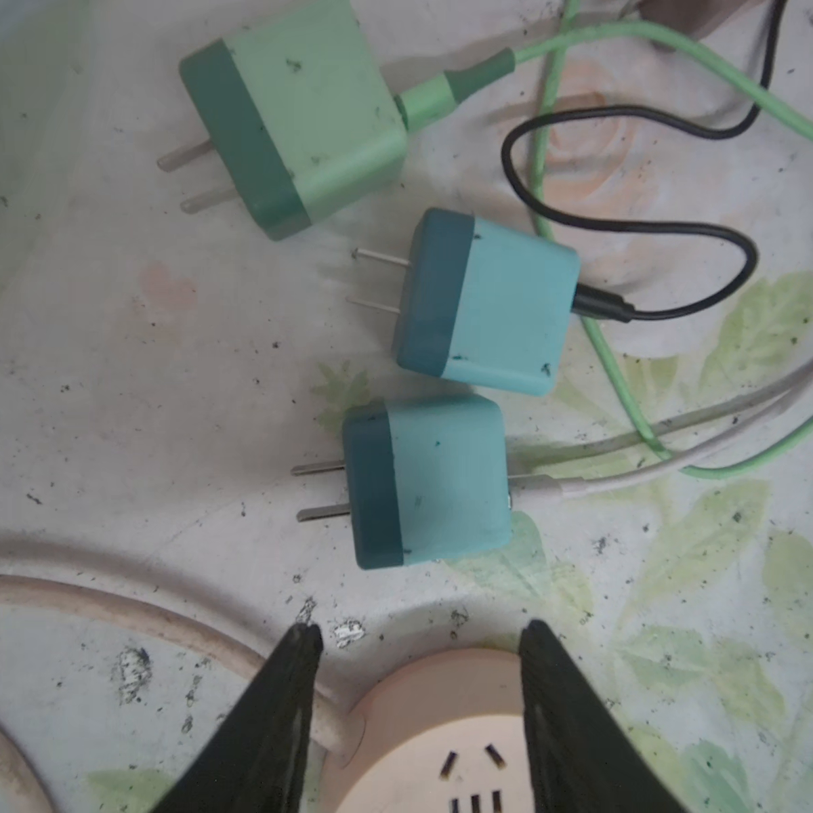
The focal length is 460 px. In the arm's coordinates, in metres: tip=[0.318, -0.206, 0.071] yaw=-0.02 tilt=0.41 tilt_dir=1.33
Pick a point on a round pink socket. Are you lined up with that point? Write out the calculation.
Round pink socket: pixel (433, 710)
Where the gripper would land: (404, 577)
Gap right in the picture ≈ 0.009 m
Gap up in the picture ≈ -0.040 m
Picture right, in the arm's axes = (cos(yaw), sin(yaw)) = (cos(-0.02), sin(-0.02)) = (1.000, -0.020)
Picture up, in the arm's axes = (-sin(yaw), cos(yaw)) = (0.020, 1.000)
Move = gap right × picture right + gap up × picture up = 0.009 × (1.000, -0.020) + (-0.040) × (0.020, 1.000) = (0.008, -0.040) m
New position = tip + move = (0.318, -0.206) + (0.008, -0.040) = (0.326, -0.246) m
Distance to move = √(0.008² + (-0.040)²) = 0.041 m
Lined up (within 0.02 m)? 0.041 ≥ 0.02, so no
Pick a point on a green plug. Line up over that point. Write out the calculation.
Green plug: pixel (293, 119)
Where the gripper would land: (404, 577)
Gap right in the picture ≈ -0.027 m
Gap up in the picture ≈ 0.111 m
Picture right, in the arm's axes = (cos(yaw), sin(yaw)) = (cos(-0.02), sin(-0.02)) = (1.000, -0.020)
Picture up, in the arm's axes = (-sin(yaw), cos(yaw)) = (0.020, 1.000)
Move = gap right × picture right + gap up × picture up = -0.027 × (1.000, -0.020) + 0.111 × (0.020, 1.000) = (-0.025, 0.112) m
New position = tip + move = (0.318, -0.206) + (-0.025, 0.112) = (0.293, -0.094) m
Distance to move = √((-0.025)² + 0.112²) = 0.115 m
Lined up to begin with (within 0.02 m)? 0.115 ≥ 0.02, so no
